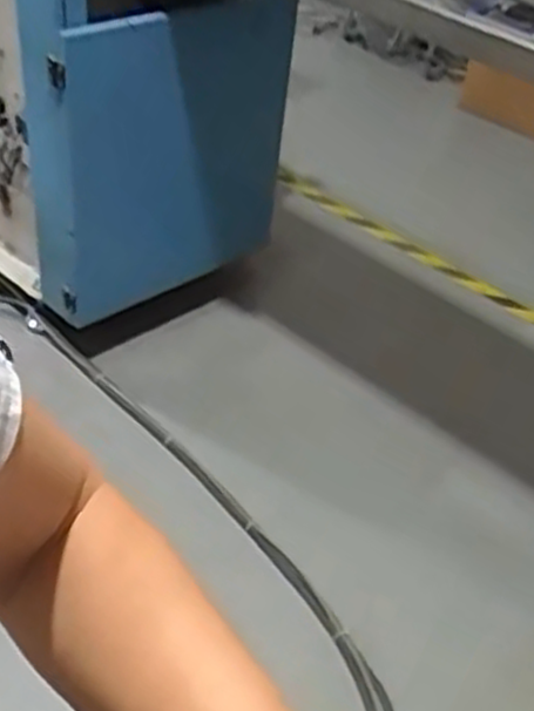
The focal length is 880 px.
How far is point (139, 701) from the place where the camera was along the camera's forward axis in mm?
342

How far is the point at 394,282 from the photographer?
104.41 inches

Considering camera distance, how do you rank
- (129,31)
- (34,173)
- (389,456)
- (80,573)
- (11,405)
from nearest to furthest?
(11,405) < (80,573) < (129,31) < (34,173) < (389,456)

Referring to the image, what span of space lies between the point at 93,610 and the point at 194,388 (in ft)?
6.26

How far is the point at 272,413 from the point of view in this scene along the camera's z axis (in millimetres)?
2252

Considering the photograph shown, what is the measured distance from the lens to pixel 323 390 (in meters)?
2.22

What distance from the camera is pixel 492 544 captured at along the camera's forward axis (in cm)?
200.5

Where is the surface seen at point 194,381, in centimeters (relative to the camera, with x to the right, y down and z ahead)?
(-18.7, 7.0, 226.7)

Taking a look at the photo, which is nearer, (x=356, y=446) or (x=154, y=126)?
(x=154, y=126)

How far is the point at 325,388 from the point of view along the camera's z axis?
221.3 centimetres

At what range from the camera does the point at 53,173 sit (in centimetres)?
182.4

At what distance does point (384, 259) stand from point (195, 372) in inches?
29.79

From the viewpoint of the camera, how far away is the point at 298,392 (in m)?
2.25

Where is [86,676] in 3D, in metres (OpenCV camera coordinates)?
(-0.075, 0.133, 0.357)

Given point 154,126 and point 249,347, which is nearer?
point 154,126

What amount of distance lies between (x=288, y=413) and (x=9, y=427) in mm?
1932

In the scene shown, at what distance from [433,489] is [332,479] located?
0.834 feet

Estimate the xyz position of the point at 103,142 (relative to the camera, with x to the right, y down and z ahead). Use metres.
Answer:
(-0.315, -0.408, 1.741)

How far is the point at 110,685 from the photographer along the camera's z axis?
350mm

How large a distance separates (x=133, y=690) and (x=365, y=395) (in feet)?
6.16

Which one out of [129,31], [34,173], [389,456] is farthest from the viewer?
[389,456]

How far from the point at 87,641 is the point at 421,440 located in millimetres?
1808

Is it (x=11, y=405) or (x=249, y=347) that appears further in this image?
(x=249, y=347)
